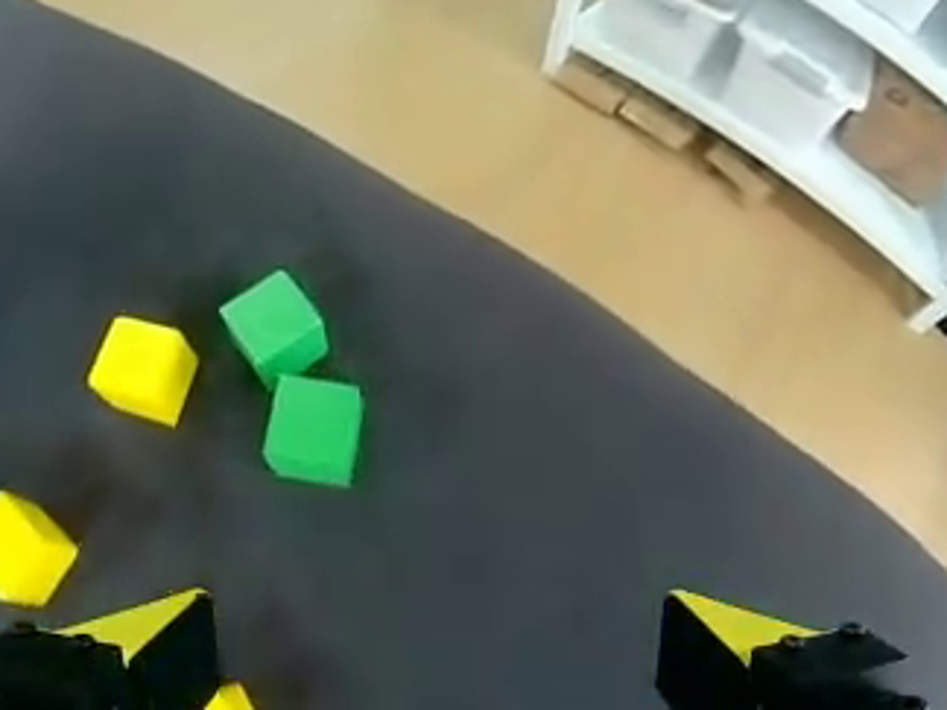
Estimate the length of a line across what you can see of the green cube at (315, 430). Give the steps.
Physical span ≈ 3.0 cm
Edge pixels: (270, 423), (357, 438)
Span in the image = √((357 - 270)² + (438 - 423)²) = 88 px
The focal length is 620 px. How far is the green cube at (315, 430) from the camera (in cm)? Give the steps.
Distance = focal length · physical span / span in the image = 620 · 3.0 / 88 = 21.1 cm
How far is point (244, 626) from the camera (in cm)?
20.3
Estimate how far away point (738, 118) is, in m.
1.13
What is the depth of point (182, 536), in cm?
21.3
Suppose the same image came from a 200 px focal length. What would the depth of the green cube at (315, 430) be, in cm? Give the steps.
Distance = focal length · physical span / span in the image = 200 · 3.0 / 88 = 6.8 cm
